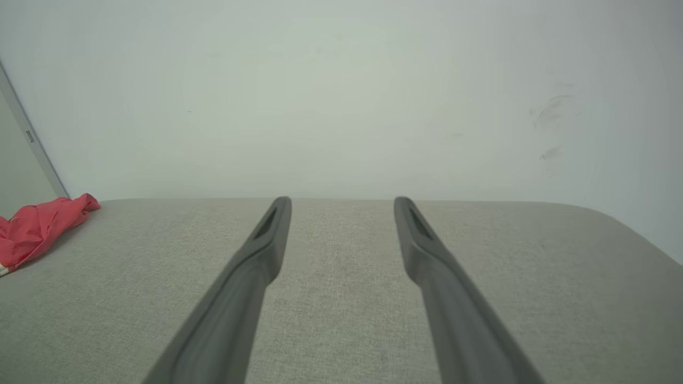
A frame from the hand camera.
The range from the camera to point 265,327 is 24 centimetres.
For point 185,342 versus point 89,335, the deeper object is point 89,335.
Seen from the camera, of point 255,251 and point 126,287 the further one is point 126,287.
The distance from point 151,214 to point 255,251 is 52 centimetres.
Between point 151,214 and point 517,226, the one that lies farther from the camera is point 151,214.
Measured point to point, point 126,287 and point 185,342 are 34 centimetres apart.
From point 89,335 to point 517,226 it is 52 centimetres.
